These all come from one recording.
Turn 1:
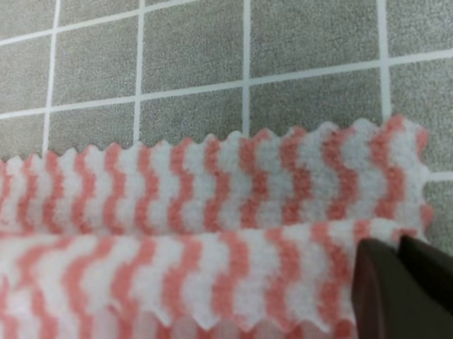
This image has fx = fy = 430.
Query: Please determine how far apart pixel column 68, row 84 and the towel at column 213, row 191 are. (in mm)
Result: That's roughly 89 millimeters.
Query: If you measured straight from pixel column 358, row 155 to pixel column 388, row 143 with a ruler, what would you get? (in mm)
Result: I'd say 10 millimeters.
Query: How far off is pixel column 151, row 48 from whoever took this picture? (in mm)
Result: About 181 millimeters.
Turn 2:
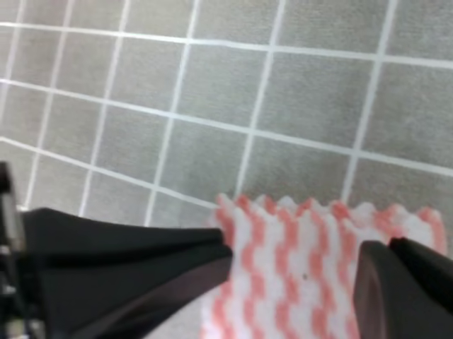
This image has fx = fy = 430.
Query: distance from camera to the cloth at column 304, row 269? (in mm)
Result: Approximately 179 millimeters.
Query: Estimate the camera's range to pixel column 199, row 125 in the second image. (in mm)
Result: 213 millimeters from the camera.
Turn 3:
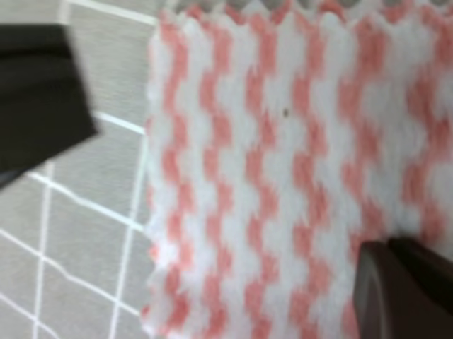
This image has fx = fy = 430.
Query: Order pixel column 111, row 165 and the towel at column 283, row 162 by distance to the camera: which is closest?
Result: Pretty sure it's the towel at column 283, row 162.
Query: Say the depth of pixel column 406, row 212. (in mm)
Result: 131 millimeters.
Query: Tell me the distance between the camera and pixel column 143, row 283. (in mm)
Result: About 179 millimeters.
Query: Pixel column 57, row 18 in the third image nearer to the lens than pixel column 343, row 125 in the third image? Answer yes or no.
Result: no
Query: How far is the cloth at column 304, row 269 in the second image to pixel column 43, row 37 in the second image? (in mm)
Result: 220 millimeters or so.
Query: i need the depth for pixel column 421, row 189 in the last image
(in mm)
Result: Somewhere near 128 millimeters.
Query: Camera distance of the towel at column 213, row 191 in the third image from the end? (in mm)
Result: Close to 159 millimeters.
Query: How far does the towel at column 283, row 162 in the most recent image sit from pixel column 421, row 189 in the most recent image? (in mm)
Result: approx 42 millimeters
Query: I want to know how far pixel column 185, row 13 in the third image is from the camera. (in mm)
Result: Roughly 144 millimeters from the viewpoint.
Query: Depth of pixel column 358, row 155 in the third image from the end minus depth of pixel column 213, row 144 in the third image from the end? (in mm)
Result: I'd say -21 millimeters.
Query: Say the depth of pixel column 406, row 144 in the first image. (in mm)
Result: Depth: 136 millimeters.
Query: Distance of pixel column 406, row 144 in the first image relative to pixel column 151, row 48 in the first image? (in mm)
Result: Approximately 107 millimeters.
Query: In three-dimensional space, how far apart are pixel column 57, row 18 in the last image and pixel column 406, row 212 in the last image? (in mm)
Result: Approximately 145 millimeters.
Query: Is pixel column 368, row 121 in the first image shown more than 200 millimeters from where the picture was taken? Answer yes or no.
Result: no
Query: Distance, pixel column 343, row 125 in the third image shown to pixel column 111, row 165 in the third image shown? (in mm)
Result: They're about 91 millimeters apart.
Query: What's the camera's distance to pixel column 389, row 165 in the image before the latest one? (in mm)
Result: Around 167 millimeters.
